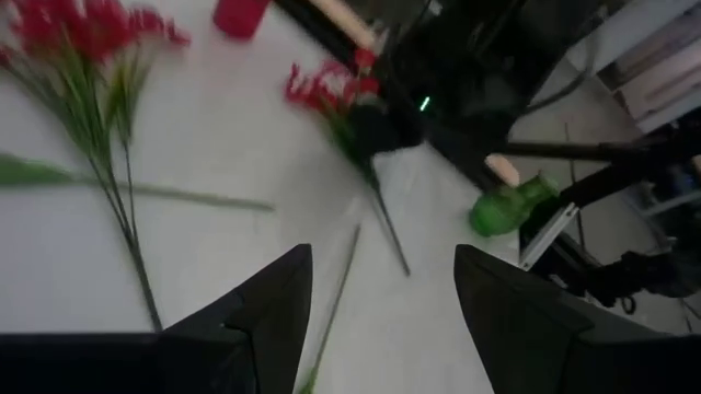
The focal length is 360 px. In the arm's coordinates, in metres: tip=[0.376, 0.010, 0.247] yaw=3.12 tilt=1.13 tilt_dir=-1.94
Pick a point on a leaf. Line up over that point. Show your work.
Leaf: at (23, 173)
Where the gripper would land: (178, 389)
Gap right in the image ≈ -0.157 m
Gap up in the image ≈ 0.132 m
Image right, in the arm's axes = (cos(yaw), sin(yaw)) = (cos(3.12), sin(3.12)) = (-1.000, 0.022)
Image up, in the arm's axes = (-sin(yaw), cos(yaw)) = (-0.022, -1.000)
Move = gap right * image right + gap up * image up = -0.157 * (-1.000, 0.022) + 0.132 * (-0.022, -1.000) = (0.154, -0.135) m
Target = tip + move = (0.376, 0.010) + (0.154, -0.135) = (0.530, -0.125) m
Distance to move = sqrt(0.154^2 + (-0.135)^2) = 0.205 m
Lined up to begin with (within 0.02 m)? 0.205 >= 0.02, so no
